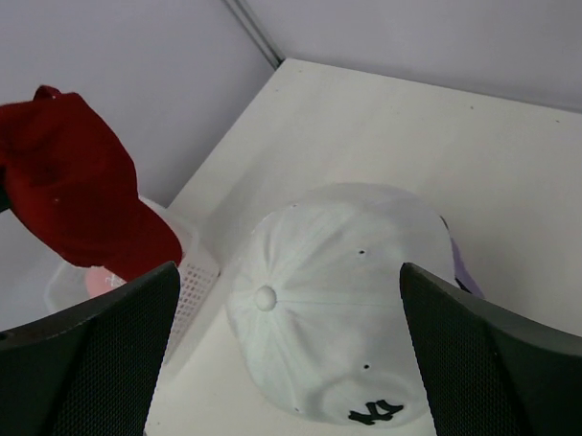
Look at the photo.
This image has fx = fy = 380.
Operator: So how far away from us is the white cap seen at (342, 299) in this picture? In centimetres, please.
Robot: 23.4 cm.
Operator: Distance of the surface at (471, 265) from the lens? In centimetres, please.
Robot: 43.0 cm.
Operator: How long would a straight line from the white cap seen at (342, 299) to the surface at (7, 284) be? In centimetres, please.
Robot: 78.4 cm.
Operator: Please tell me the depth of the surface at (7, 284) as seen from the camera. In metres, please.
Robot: 0.737 m.
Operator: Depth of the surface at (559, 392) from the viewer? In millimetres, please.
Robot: 59 mm.
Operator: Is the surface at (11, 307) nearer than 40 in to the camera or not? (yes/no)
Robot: Yes.
